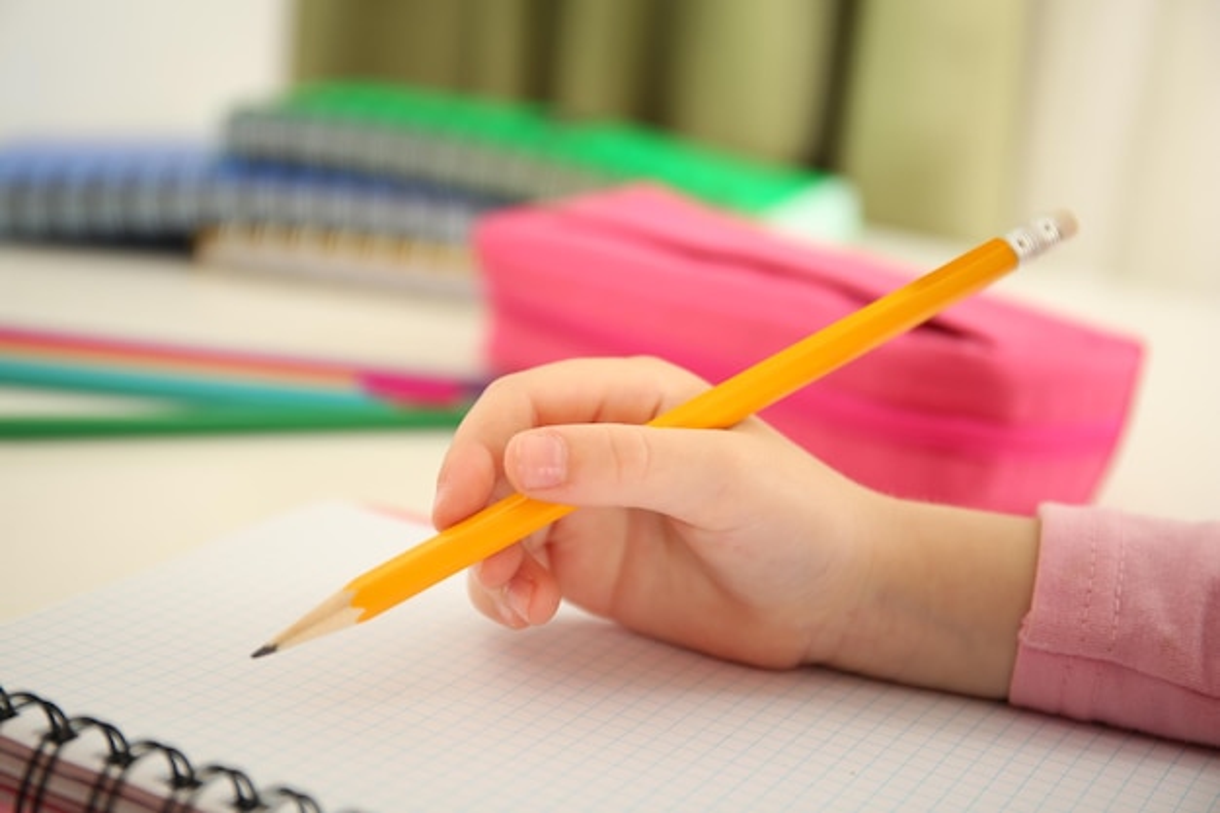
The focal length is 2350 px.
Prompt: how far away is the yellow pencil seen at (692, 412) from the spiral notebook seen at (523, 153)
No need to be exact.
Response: 39 cm

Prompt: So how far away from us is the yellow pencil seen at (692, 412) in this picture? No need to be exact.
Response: 46 cm

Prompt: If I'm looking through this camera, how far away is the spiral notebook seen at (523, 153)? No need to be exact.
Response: 84 cm

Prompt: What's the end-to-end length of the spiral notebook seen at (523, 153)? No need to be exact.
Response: 23 cm

